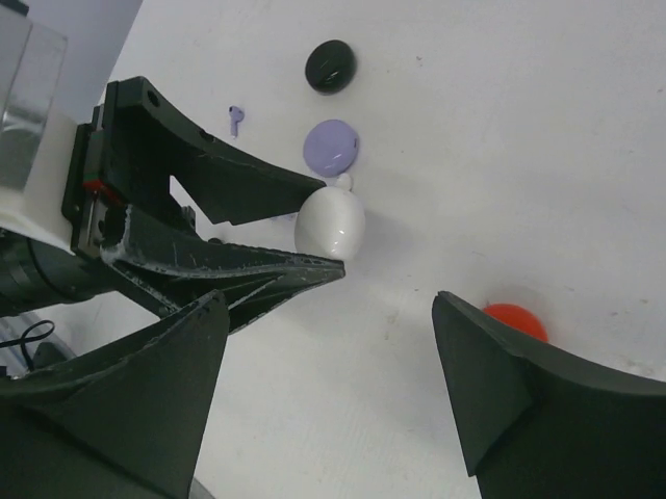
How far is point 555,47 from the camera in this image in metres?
0.285

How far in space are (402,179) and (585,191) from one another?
0.126 m

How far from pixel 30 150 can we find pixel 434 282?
0.789 feet

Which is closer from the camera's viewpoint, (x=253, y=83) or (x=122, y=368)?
(x=122, y=368)

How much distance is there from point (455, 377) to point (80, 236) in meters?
0.144

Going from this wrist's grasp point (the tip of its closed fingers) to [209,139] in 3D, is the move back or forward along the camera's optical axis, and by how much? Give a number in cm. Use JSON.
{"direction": "forward", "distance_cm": 6.3}

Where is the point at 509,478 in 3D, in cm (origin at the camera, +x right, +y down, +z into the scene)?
(3.8, 4.9, 8.7)

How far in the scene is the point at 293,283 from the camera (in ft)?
0.707

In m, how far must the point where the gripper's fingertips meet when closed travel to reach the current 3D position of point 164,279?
0.076

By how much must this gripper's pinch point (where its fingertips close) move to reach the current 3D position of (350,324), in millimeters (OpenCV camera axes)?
(14, 39, 166)

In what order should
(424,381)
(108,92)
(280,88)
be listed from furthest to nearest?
(280,88), (424,381), (108,92)

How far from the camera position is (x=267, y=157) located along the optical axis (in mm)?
397

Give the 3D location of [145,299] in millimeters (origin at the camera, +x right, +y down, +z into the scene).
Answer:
(-87, 22, 185)

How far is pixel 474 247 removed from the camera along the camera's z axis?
28.2 centimetres

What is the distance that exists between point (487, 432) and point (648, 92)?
0.263 metres

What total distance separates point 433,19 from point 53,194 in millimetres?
321

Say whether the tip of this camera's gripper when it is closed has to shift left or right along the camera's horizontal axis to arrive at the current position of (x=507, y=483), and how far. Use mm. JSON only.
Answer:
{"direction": "right", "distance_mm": 40}

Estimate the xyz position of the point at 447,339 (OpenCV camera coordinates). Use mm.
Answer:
(37, 28, 132)

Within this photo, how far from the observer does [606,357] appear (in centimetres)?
23.2

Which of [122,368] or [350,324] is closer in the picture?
[122,368]

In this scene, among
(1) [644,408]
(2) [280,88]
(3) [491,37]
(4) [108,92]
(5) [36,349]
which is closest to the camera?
(1) [644,408]

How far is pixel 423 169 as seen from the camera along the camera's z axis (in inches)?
12.35

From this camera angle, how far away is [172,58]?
1.704 feet

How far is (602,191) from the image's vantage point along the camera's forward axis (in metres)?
0.251

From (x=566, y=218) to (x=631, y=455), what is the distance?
0.234m

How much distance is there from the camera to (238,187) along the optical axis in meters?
0.231

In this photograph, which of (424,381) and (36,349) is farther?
(36,349)
